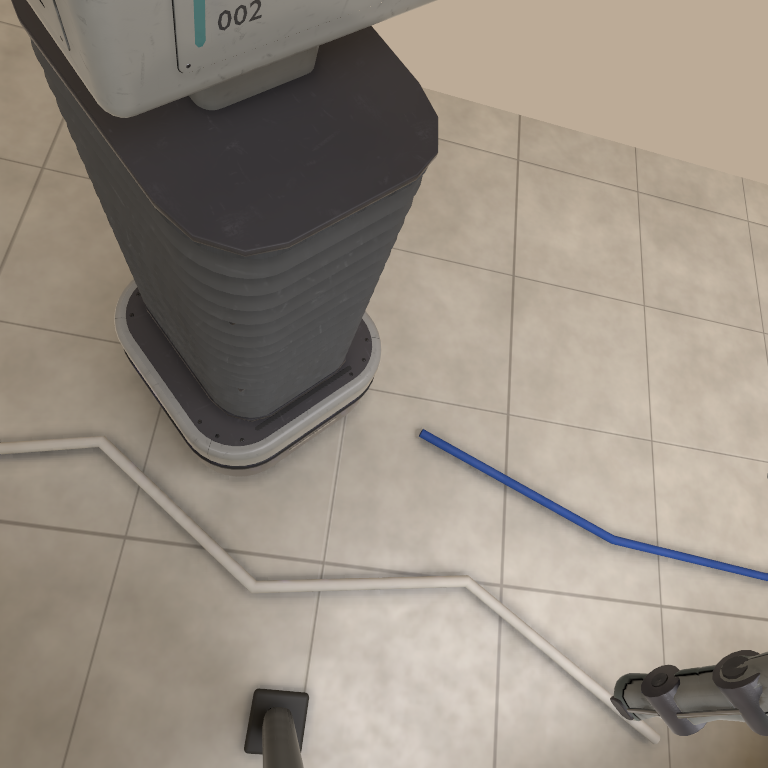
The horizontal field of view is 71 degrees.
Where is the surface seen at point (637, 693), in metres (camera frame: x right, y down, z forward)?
(0.110, 0.134, 0.233)

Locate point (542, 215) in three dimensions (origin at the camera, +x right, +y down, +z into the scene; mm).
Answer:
(517, -550, 1759)

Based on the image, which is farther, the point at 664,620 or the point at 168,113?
the point at 664,620

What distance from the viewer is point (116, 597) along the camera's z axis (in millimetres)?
1164

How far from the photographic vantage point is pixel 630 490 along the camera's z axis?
1511 millimetres

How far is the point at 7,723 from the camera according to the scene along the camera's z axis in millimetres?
1057

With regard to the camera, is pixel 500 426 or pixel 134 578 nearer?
pixel 134 578

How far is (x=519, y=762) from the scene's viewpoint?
4.040 feet

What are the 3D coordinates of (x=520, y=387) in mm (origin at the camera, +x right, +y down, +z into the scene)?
(390, 10, 1540)

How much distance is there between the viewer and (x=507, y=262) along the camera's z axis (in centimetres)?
166.9

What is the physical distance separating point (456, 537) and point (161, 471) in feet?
2.41

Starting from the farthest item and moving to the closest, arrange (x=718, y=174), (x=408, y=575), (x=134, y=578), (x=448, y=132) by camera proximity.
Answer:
1. (x=718, y=174)
2. (x=448, y=132)
3. (x=408, y=575)
4. (x=134, y=578)

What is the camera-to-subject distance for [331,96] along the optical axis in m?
0.56

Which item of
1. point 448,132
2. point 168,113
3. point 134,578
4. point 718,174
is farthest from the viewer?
point 718,174

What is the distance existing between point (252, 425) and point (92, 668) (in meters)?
0.61

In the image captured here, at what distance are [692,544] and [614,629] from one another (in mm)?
347

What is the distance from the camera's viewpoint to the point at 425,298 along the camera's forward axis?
1.57 m

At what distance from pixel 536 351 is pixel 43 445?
1.29 metres

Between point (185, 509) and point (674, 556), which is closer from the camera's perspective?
point (185, 509)

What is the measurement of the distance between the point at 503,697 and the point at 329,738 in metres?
0.41

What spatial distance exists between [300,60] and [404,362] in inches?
39.20

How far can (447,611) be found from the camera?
4.272 feet

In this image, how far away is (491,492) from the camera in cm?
142.2
